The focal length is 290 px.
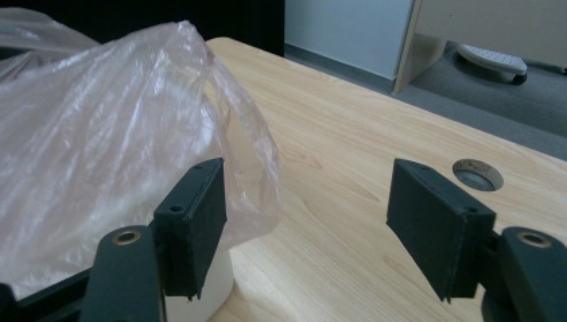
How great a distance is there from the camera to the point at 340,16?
5.046ft

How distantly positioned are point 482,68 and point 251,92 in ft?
6.133

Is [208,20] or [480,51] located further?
[480,51]

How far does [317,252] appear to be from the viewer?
25.6 cm

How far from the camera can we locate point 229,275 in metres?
0.216

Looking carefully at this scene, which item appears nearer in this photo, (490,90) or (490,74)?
(490,90)

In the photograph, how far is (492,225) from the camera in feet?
0.217

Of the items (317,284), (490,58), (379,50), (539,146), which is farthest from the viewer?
(490,58)

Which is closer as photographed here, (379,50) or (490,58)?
(379,50)

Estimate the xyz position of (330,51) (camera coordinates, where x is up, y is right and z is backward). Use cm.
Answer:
(63.6, 27.4, -170.2)

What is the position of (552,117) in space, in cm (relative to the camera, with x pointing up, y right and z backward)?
(20.4, 127.6, -138.5)

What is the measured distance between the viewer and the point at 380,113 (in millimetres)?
409

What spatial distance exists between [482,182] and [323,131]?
18.6 cm

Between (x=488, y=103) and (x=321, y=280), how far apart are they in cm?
165.8

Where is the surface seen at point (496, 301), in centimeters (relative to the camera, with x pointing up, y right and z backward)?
(-3.0, 4.6, -6.3)

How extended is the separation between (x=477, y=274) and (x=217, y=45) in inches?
24.52

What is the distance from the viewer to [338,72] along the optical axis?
1679 mm

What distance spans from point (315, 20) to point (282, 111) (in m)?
1.437

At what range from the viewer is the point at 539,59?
1129 millimetres

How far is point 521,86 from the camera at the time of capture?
1591 millimetres

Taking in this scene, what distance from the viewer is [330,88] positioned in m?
0.462

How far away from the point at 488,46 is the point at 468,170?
121.3cm

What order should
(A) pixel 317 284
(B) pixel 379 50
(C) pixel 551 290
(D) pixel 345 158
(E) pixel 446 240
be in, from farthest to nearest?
(B) pixel 379 50 → (D) pixel 345 158 → (A) pixel 317 284 → (E) pixel 446 240 → (C) pixel 551 290
